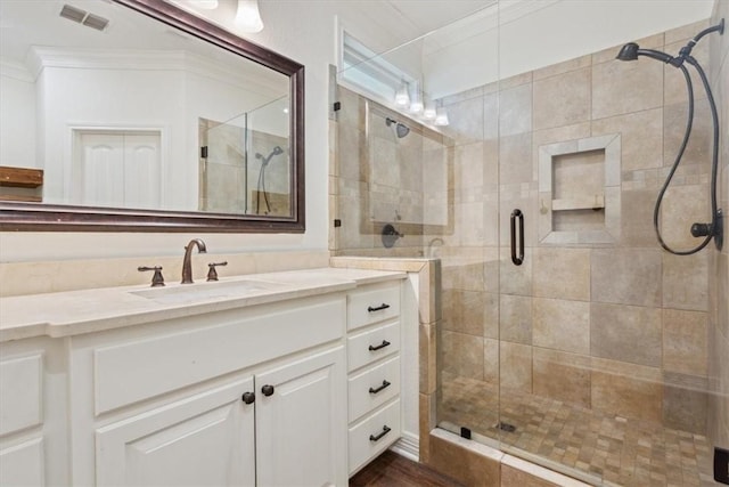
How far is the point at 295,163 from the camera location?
78.2 inches

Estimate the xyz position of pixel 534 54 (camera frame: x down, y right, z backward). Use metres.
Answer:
(-1.25, 1.13, -2.38)

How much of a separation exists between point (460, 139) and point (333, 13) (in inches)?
45.8

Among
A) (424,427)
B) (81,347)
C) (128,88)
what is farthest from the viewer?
(424,427)

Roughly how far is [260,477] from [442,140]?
2273 mm

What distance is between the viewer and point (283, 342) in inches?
46.1

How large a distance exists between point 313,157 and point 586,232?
1709 mm

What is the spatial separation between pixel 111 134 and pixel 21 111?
245mm

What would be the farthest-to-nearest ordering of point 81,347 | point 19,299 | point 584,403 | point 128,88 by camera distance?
point 584,403
point 128,88
point 19,299
point 81,347

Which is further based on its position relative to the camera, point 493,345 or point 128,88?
point 493,345

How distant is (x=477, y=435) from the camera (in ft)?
5.35

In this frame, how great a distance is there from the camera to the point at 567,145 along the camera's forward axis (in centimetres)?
224

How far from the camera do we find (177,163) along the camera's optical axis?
1.51 metres

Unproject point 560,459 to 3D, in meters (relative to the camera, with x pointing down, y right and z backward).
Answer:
(0.91, 0.83, -1.51)

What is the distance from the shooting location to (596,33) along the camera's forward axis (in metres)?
2.16

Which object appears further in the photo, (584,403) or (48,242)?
(584,403)

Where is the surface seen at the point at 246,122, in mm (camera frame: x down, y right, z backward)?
(-595, -581, -1771)

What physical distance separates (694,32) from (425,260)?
184 centimetres

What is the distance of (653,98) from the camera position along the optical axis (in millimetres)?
1958

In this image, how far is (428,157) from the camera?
2.65 meters

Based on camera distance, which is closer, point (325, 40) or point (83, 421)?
point (83, 421)

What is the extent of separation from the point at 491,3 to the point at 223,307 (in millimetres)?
2671

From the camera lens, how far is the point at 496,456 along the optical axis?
1.51m
